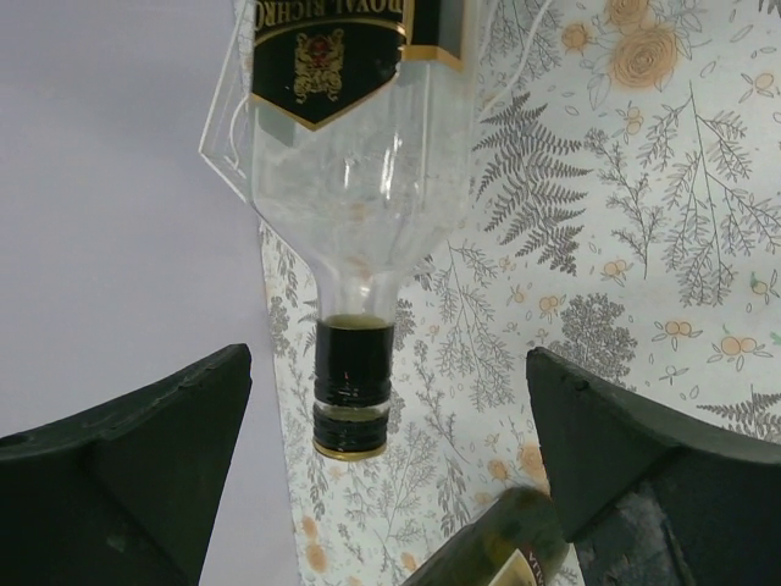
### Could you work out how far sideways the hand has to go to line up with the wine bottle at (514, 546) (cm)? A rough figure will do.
right by 9

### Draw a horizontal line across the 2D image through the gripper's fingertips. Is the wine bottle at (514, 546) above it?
no

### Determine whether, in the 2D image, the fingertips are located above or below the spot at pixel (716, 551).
above

